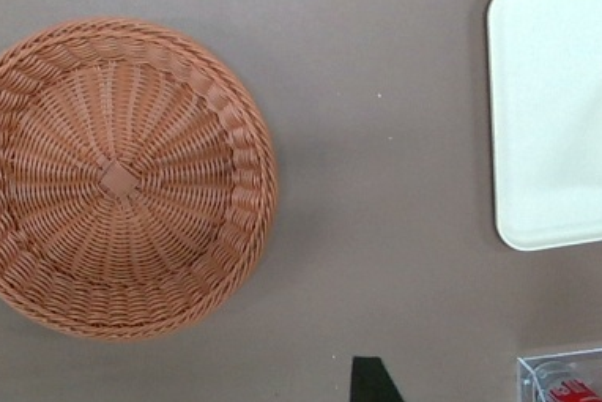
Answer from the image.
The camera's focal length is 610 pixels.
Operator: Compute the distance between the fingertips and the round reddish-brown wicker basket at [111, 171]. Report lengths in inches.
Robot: 16.8
